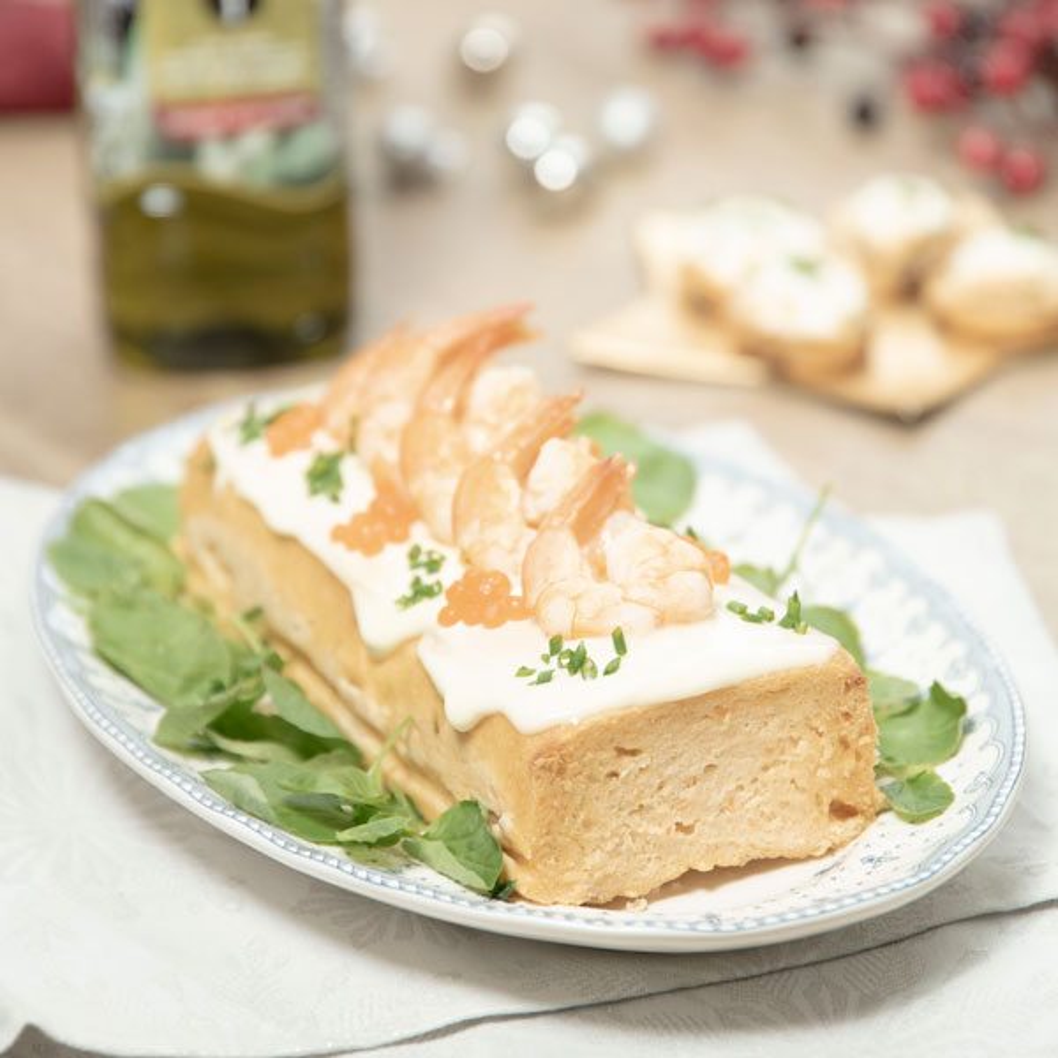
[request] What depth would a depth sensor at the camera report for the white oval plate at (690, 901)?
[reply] 0.762 metres.
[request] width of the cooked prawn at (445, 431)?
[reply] 0.020 metres.
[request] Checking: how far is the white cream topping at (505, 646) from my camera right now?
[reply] 0.761 metres.
